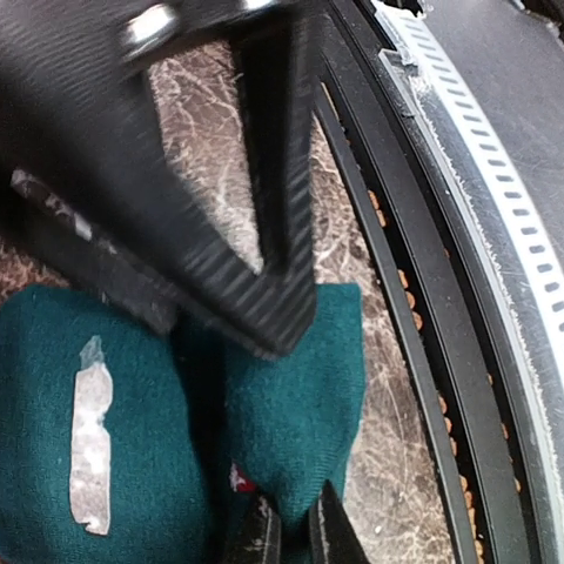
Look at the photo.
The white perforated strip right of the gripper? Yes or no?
yes
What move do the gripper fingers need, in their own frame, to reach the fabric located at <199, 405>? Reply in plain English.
2.5 centimetres to the left, 1.3 centimetres up and 1.8 centimetres forward in the hand's frame.
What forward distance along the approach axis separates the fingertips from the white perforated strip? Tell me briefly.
21.3 centimetres.
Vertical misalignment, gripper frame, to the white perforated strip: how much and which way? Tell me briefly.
You need 13.9 centimetres up.
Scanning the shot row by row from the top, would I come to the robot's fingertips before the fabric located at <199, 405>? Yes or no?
No.
